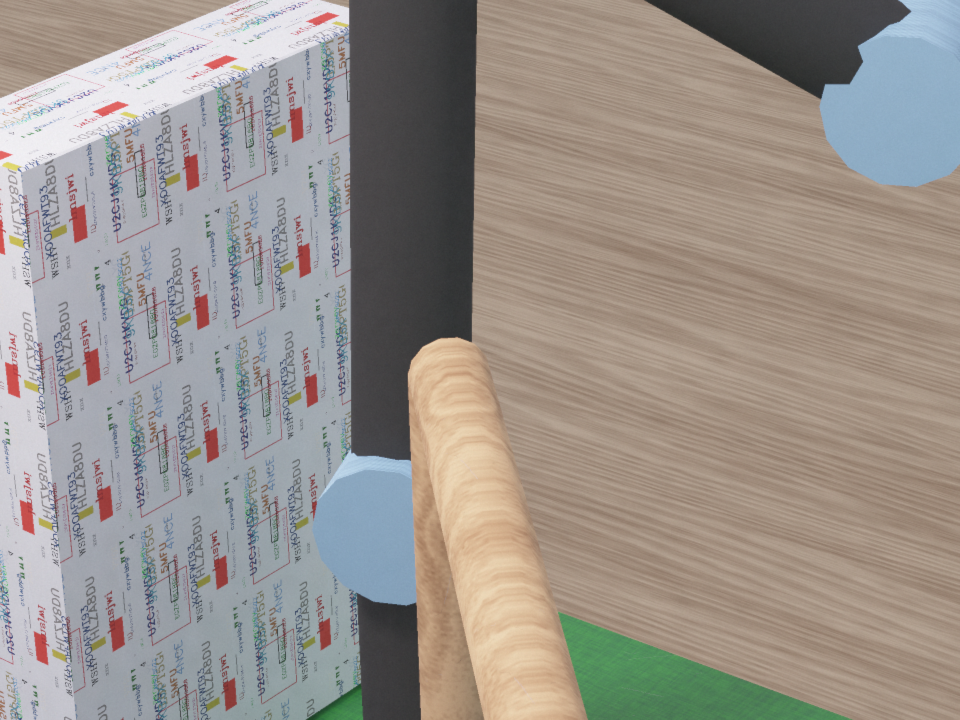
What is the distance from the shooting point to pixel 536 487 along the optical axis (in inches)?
108.24

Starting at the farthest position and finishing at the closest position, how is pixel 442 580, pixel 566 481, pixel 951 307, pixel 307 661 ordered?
pixel 951 307
pixel 566 481
pixel 307 661
pixel 442 580

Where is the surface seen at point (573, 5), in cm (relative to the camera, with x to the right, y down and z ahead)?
(12.2, -46.1, 388.8)

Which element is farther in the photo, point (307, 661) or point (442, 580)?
point (307, 661)

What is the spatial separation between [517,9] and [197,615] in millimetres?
2737

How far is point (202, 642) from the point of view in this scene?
3.976 ft

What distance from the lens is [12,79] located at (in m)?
3.699

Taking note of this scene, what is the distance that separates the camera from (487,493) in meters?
0.865

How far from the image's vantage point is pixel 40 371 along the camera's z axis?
1.095 m

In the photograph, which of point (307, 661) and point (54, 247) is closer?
point (54, 247)

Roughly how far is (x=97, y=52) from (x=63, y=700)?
2.682 metres

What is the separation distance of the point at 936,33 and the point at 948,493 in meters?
1.731

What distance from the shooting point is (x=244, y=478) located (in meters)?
1.204

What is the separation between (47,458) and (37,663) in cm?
9.9

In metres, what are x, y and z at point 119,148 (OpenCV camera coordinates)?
(-0.132, -0.077, 1.095)

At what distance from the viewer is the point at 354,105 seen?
102.2cm

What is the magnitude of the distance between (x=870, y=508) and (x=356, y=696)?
1.456m

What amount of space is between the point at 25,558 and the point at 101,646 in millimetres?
48

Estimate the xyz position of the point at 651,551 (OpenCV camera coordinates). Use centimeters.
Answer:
(15.2, 16.9, 264.1)

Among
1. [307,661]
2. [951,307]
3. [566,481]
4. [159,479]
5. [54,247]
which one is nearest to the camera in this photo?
[54,247]

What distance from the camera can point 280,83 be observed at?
45.49 inches

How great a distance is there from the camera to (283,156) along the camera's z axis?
1.169m
